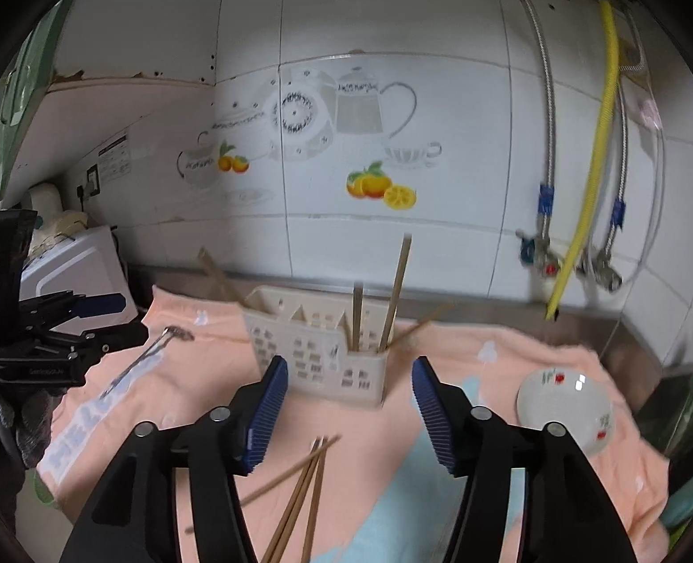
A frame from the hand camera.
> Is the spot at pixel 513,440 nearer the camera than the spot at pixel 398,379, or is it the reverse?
the spot at pixel 513,440
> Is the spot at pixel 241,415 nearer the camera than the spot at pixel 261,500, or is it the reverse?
the spot at pixel 241,415
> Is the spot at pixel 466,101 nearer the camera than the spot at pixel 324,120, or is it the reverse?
the spot at pixel 466,101
